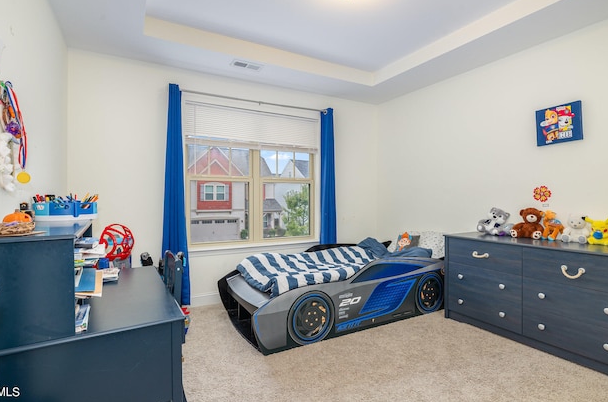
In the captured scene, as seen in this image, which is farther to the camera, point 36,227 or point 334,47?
point 334,47

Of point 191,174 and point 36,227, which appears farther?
point 191,174

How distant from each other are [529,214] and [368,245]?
163cm

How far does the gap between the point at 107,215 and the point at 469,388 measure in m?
3.21

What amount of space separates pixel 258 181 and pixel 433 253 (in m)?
2.12

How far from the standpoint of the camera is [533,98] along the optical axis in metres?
2.91

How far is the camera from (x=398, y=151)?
4.30 m

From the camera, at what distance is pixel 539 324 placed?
2.38 meters

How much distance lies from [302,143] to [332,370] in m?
2.68

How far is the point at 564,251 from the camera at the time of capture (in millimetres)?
2248

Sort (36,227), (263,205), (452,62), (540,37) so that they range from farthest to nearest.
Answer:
(263,205), (452,62), (540,37), (36,227)

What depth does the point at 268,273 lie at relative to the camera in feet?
9.49

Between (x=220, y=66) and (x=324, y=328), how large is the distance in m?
2.64

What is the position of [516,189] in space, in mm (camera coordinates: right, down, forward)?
(1970, -106, 3030)

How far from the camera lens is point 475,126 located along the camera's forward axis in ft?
11.1

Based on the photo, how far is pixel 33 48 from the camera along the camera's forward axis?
1.82m

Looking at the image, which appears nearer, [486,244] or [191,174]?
[486,244]

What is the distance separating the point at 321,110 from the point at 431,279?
7.85 feet

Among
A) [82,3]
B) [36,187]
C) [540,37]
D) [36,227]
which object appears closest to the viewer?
[36,227]

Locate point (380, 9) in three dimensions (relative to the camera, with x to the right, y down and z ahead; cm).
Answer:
(60, -151, 258)

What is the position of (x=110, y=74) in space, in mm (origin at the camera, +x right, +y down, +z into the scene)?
(-1804, -1180, 3082)

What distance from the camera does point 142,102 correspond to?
3235mm

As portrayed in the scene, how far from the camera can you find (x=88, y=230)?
243 centimetres
